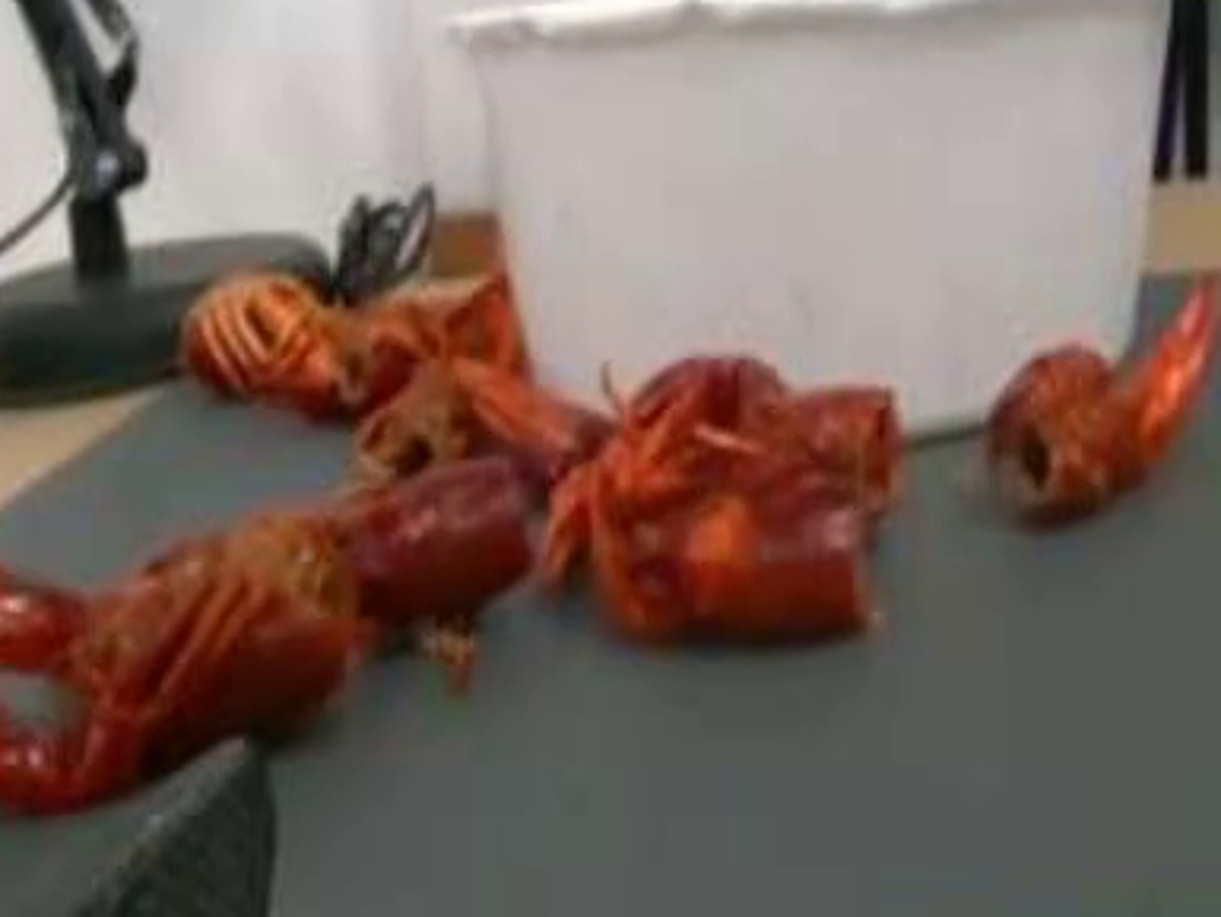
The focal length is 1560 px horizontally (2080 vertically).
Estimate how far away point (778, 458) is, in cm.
30.7
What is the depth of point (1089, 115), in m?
0.400
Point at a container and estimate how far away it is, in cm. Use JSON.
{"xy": [826, 169], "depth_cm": 38.1}
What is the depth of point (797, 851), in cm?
23.7
